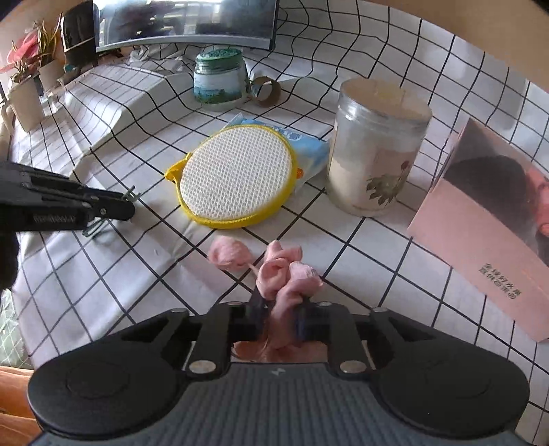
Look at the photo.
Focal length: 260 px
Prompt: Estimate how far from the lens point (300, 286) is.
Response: roughly 115 millimeters

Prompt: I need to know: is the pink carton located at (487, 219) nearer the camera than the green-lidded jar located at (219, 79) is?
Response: yes

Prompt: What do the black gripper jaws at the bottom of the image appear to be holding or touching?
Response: A crumpled pink fabric item is positioned between the jaws and appears to be held by them.

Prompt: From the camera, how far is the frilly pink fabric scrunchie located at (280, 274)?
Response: roughly 124 millimeters

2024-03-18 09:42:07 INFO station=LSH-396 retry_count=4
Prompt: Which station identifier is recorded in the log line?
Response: LSH-396

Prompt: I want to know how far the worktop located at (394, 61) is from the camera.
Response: roughly 267 millimeters

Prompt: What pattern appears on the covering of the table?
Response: The covering has a grid of dark lines on a white background.

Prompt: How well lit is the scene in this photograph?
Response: The scene is evenly and brightly lit, and the objects on the table are clearly visible.

